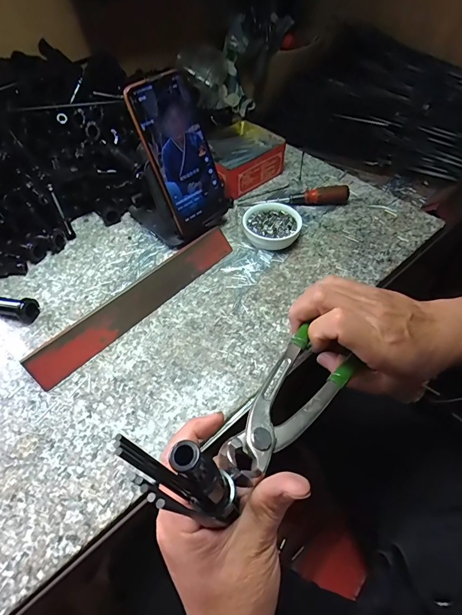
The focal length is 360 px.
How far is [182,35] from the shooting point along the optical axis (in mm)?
640

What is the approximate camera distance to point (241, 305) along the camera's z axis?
40.1 cm

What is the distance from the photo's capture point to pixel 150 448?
0.995 feet

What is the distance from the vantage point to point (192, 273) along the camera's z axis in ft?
1.397

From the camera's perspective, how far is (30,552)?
259 millimetres

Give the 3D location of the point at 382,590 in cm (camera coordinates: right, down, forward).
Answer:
(13.3, 24.9, 31.4)

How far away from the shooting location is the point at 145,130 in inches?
15.04

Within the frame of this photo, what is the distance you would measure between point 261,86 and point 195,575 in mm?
786

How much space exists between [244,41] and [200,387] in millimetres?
678

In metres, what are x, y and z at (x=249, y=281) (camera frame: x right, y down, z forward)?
(0.022, -0.030, 0.424)

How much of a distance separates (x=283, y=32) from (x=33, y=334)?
692 millimetres

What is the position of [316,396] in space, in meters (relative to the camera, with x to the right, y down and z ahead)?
(0.060, 0.062, 0.250)

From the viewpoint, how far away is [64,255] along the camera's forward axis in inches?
17.95

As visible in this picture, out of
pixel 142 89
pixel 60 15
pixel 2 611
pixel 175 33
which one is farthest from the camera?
pixel 175 33

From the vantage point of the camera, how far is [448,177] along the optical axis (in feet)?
1.809

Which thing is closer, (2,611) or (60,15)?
(2,611)

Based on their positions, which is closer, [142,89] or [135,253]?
[142,89]

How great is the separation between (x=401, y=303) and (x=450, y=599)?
20.3 cm

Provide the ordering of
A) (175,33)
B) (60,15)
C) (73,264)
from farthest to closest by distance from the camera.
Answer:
(175,33) → (60,15) → (73,264)

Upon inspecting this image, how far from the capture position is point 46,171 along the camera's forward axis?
1.532 feet

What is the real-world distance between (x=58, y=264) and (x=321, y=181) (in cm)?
40.1

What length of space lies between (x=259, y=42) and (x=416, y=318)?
2.129ft

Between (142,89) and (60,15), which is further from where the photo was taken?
(60,15)
